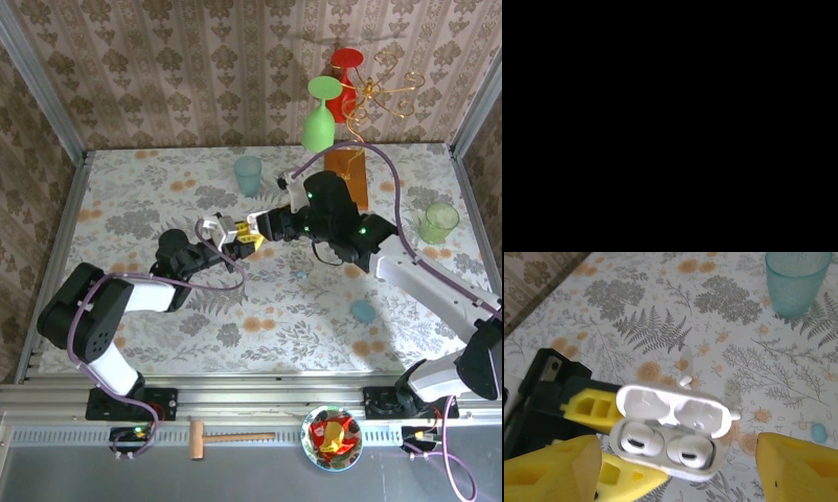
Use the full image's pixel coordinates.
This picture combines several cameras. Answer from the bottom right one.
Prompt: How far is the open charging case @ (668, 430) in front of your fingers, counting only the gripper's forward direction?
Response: 3.0 cm

